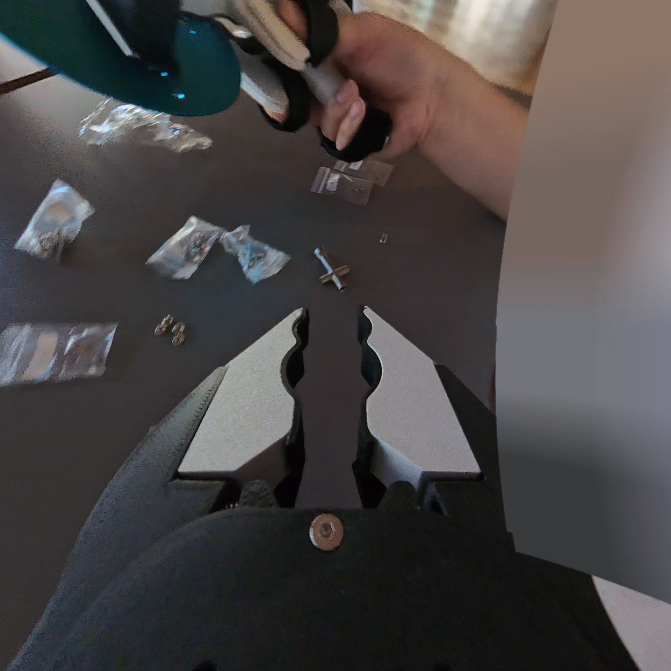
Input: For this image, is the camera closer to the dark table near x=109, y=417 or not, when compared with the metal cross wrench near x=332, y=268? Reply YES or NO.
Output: YES
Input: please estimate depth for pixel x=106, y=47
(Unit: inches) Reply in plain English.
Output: Looks like 4.8 in.
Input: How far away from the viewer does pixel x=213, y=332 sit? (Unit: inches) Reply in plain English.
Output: Roughly 8.2 in from the viewpoint.
